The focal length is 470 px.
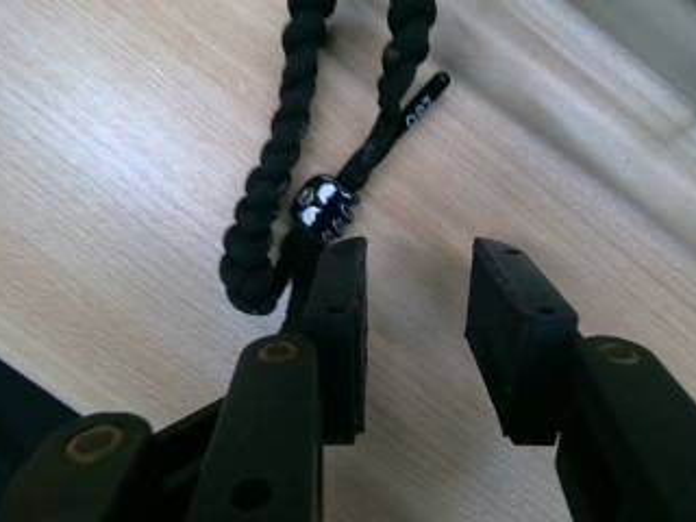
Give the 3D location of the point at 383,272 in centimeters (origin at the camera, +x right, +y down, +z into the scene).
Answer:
(0.9, 0.3, 11.7)

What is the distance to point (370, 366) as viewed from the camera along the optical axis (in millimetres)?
121

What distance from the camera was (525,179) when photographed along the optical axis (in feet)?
0.363

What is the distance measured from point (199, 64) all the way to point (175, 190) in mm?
30

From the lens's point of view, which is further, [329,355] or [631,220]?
[631,220]

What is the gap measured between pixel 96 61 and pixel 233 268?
0.062 m

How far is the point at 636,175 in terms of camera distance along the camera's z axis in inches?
4.25

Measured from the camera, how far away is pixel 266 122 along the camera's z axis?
0.374 feet

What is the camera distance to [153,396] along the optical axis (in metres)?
0.127

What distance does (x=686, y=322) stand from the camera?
0.112 metres

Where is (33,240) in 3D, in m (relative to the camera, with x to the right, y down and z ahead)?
(-0.079, -0.005, 0.124)

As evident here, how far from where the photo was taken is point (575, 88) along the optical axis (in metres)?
0.106

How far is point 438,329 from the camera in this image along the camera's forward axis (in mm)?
118

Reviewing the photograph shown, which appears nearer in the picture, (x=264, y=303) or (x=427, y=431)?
(x=264, y=303)

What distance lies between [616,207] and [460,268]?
40 millimetres

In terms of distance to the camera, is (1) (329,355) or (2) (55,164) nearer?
(1) (329,355)

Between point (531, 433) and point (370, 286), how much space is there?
0.053 meters
